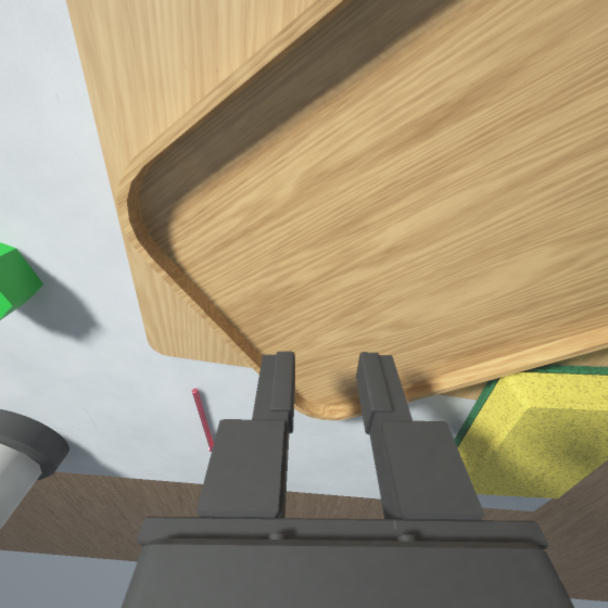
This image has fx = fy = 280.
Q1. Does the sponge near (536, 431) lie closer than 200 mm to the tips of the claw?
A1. yes

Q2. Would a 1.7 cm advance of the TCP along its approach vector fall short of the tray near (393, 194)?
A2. yes

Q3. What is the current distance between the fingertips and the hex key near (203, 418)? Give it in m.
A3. 0.14 m

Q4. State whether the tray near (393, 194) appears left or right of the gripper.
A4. right

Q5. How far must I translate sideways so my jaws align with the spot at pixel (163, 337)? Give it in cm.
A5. left 10 cm

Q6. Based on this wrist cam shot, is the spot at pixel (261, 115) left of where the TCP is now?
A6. yes

